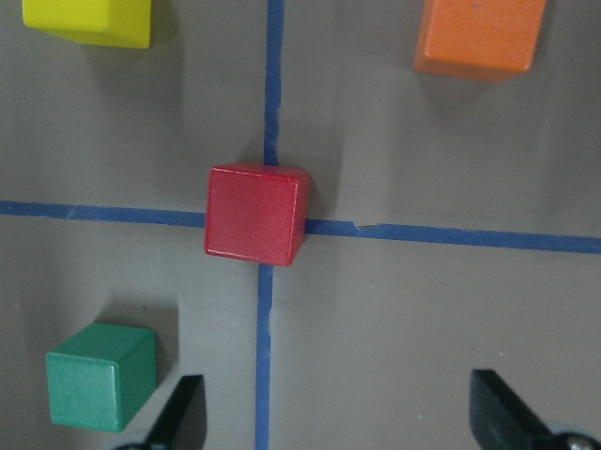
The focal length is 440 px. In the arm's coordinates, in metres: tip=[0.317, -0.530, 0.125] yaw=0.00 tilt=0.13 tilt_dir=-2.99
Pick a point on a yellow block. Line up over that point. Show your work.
Yellow block: pixel (97, 22)
Going straight down, the gripper lands at: (346, 287)
Error right in the picture ≈ -0.124 m
Error up in the picture ≈ 0.154 m
Picture right, in the arm's axes = (cos(yaw), sin(yaw)) = (cos(0.00), sin(0.00)) = (1.000, 0.000)
Picture up, in the arm's axes = (-sin(yaw), cos(yaw)) = (0.000, 1.000)
Move = error right * picture right + error up * picture up = -0.124 * (1.000, 0.000) + 0.154 * (0.000, 1.000) = (-0.124, 0.154) m
New position = tip + move = (0.317, -0.530) + (-0.124, 0.154) = (0.193, -0.376) m
Distance to move = sqrt((-0.124)^2 + 0.154^2) = 0.198 m
Lined up already (within 0.02 m)? 0.198 >= 0.02, so no
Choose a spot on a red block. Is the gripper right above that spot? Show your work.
Red block: pixel (257, 202)
Going straight down, the gripper lands at: (346, 287)
Error right in the picture ≈ -0.045 m
Error up in the picture ≈ 0.061 m
Picture right, in the arm's axes = (cos(yaw), sin(yaw)) = (cos(0.00), sin(0.00)) = (1.000, 0.000)
Picture up, in the arm's axes = (-sin(yaw), cos(yaw)) = (0.000, 1.000)
Move = error right * picture right + error up * picture up = -0.045 * (1.000, 0.000) + 0.061 * (0.000, 1.000) = (-0.045, 0.061) m
New position = tip + move = (0.317, -0.530) + (-0.045, 0.061) = (0.272, -0.469) m
Distance to move = sqrt((-0.045)^2 + 0.061^2) = 0.076 m
Lined up (within 0.02 m)? 0.076 >= 0.02, so no
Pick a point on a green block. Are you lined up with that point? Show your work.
Green block: pixel (100, 370)
Going straight down, the gripper lands at: (346, 287)
Error right in the picture ≈ -0.146 m
Error up in the picture ≈ -0.040 m
Picture right, in the arm's axes = (cos(yaw), sin(yaw)) = (cos(0.00), sin(0.00)) = (1.000, 0.000)
Picture up, in the arm's axes = (-sin(yaw), cos(yaw)) = (0.000, 1.000)
Move = error right * picture right + error up * picture up = -0.146 * (1.000, 0.000) + (-0.040) * (0.000, 1.000) = (-0.146, -0.040) m
New position = tip + move = (0.317, -0.530) + (-0.146, -0.040) = (0.171, -0.570) m
Distance to move = sqrt((-0.146)^2 + (-0.040)^2) = 0.151 m
Lined up (within 0.02 m)? 0.151 >= 0.02, so no
